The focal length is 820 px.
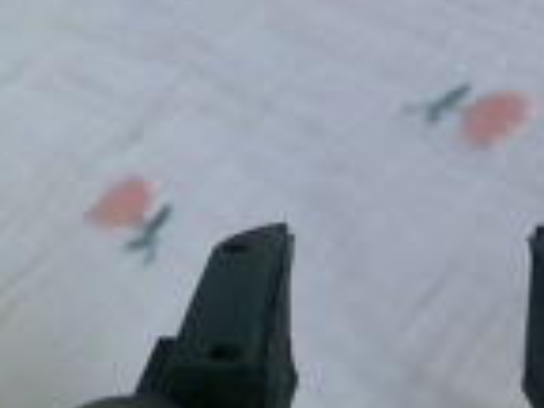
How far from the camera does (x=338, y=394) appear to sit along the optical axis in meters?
0.159

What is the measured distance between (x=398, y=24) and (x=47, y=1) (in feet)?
0.431

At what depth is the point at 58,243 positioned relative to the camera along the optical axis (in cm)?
21.2

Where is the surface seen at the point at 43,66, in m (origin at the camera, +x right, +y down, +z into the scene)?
(-0.071, -0.043, 0.265)

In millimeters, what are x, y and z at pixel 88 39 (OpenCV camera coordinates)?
(-57, -52, 267)

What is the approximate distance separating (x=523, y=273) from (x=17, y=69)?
17.9 cm

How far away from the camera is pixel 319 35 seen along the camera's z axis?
231mm

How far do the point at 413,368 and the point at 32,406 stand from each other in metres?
0.085

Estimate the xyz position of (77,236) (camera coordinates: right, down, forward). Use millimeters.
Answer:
(-49, 8, 211)

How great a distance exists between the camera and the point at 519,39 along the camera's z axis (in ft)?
0.667

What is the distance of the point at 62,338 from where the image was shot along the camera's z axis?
192mm

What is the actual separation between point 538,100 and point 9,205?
0.462ft

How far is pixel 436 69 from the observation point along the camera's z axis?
0.678 ft

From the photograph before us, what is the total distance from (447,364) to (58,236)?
0.355 feet

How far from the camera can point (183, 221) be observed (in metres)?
0.202

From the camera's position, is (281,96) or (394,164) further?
(281,96)

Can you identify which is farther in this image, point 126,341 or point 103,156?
point 103,156

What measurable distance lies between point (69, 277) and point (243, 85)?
2.75 inches

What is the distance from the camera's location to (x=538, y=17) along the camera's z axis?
206 millimetres

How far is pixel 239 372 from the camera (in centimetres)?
7.4
